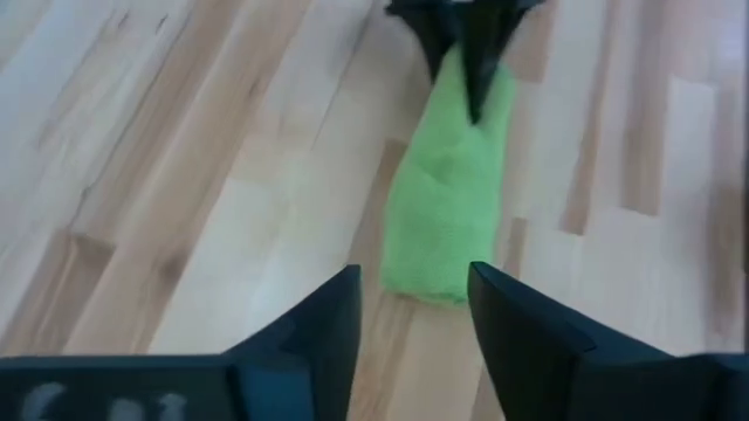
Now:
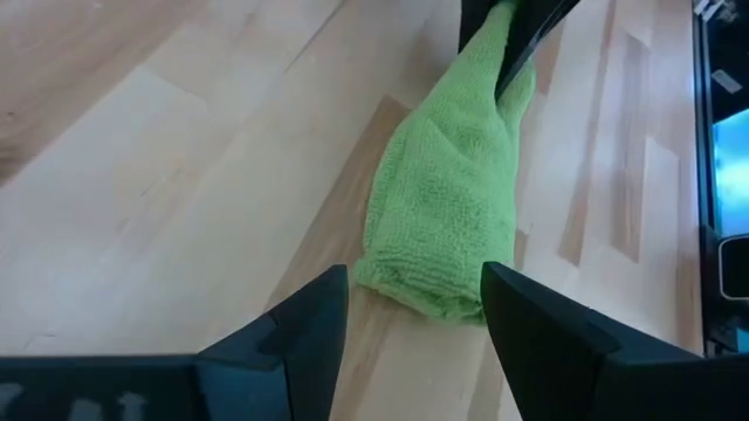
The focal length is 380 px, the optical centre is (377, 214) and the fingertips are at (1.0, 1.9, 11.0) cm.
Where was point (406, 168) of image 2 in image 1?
[397, 209]
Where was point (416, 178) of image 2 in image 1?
[402, 210]
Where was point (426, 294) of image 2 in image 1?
[424, 293]
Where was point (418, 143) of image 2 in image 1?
[402, 182]
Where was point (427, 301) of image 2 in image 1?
[428, 297]
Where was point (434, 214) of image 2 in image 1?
[416, 235]
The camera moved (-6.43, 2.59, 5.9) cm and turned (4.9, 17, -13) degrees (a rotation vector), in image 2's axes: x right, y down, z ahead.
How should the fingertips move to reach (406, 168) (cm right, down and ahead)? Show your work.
Same point in image 1: (397, 209)
Lens distortion: small
Without the rotation = (397, 209) rotated by (-4.9, -17, 13) degrees = (280, 233)
Disparity in x = 280 - 406 = -126 px
Pixels from centre = 280 - 377 = -97 px
Depth = (focal length * move right - pixels from centre * move ahead) / disparity = (380 * (-6.43) - (-97) * 5.9) / (-126) = (-2443.4 - (-572.3)) / (-126) = -1871.1 / (-126) = 14.8 cm
Right of the camera = (x - centre x) * depth / focal length = (406 - 377) * 14.8 / 380 = 1.1 cm
Down from the camera = (y - centre y) * depth / focal length = (168 - 214) * 14.8 / 380 = -1.8 cm
From the fingertips = (right, down, depth) - fingertips = (1.1, -1.8, 14.8) - (1.0, 1.9, 11.0) = (0.1, -3.7, 3.8) cm
Between the fingers? no
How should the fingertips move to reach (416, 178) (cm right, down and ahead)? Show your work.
Same point in image 1: (402, 210)
Lens distortion: small
Without the rotation = (402, 210) rotated by (-4.9, -17, 13) degrees = (285, 236)
Disparity in x = 285 - 416 = -131 px
Pixels from centre = 285 - 377 = -92 px
Depth = (focal length * move right - pixels from centre * move ahead) / disparity = (380 * (-6.43) - (-92) * 5.9) / (-131) = (-2443.4 - (-542.8)) / (-131) = -1900.6 / (-131) = 14.5 cm
Right of the camera = (x - centre x) * depth / focal length = (416 - 377) * 14.5 / 380 = 1.5 cm
Down from the camera = (y - centre y) * depth / focal length = (178 - 214) * 14.5 / 380 = -1.4 cm
From the fingertips = (right, down, depth) - fingertips = (1.5, -1.4, 14.5) - (1.0, 1.9, 11.0) = (0.5, -3.3, 3.5) cm
Between the fingers? no
